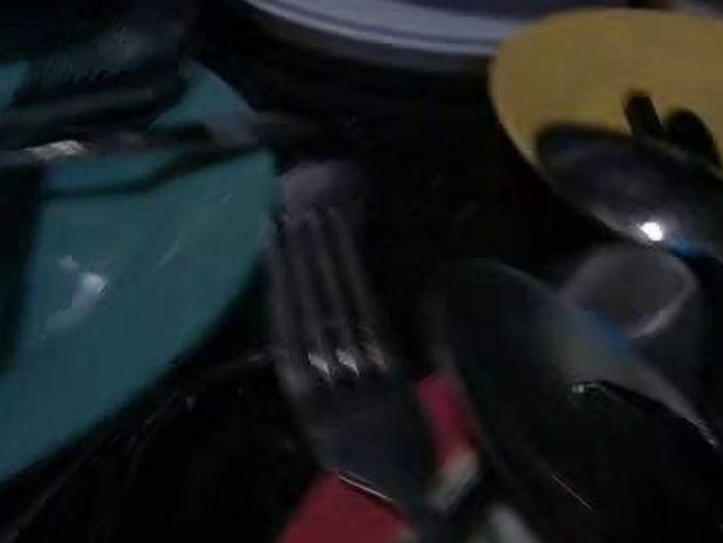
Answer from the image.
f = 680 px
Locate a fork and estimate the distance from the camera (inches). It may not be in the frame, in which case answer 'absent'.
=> 341,358, 4.8 in
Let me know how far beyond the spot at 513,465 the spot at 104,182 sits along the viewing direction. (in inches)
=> 4.1 in.
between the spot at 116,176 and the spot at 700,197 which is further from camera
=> The spot at 116,176.
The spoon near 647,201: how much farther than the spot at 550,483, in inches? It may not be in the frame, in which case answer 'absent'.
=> 2.7 in.
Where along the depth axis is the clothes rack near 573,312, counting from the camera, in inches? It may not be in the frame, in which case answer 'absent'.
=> absent
